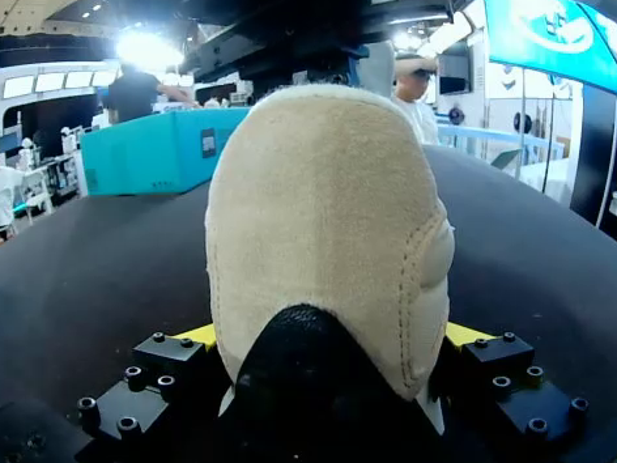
**Question:** From the camera's point of view, is the point at <352, 117> or the point at <150, 283> farther away?
**Answer:** the point at <150, 283>

**Question:** Which one's further back, the point at <164, 148> or the point at <494, 85>?
**Answer:** the point at <494, 85>

**Question:** Depth estimate for the point at <137, 339>, please.
**Answer:** about 14.2 centimeters

**Question:** Please determine whether the point at <230, 17> is closer to the camera than the point at <477, 105>.
**Answer:** yep

